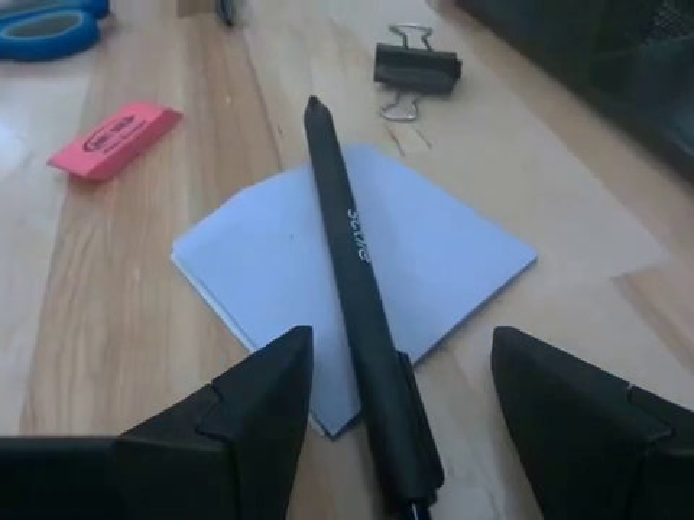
- Sliding the black clip toward the pink eraser? Push it left or right, as the camera sees it?
- left
- Shifting my gaze from the pink eraser to the black clip in this shot, do my eyes move right or left?
- right
